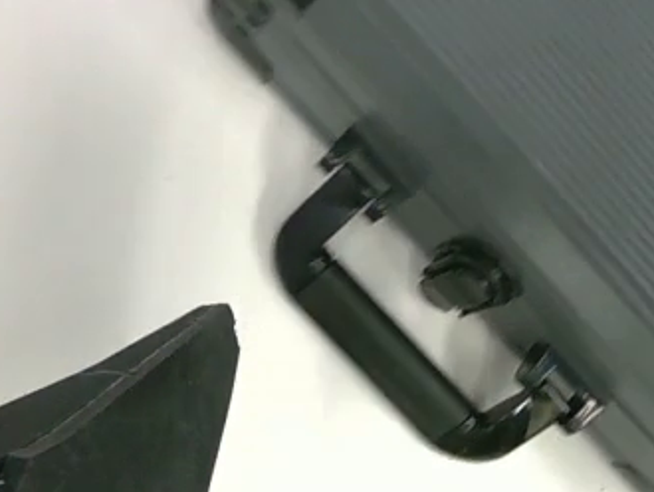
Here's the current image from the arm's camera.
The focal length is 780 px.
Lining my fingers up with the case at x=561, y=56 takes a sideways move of 4.3 cm to the right.
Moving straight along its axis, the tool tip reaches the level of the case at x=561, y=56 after 15.8 cm.
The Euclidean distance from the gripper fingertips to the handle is 17.6 cm.
